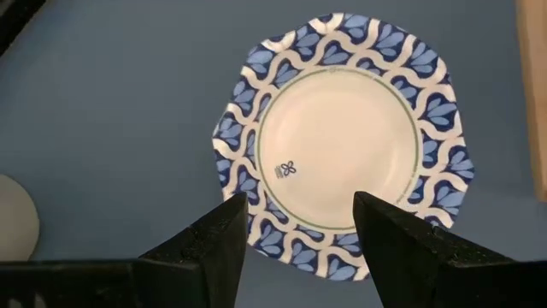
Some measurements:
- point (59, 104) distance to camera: 9.4in
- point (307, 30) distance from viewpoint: 7.6in
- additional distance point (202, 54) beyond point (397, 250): 6.5in
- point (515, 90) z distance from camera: 9.4in
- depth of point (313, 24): 7.6in
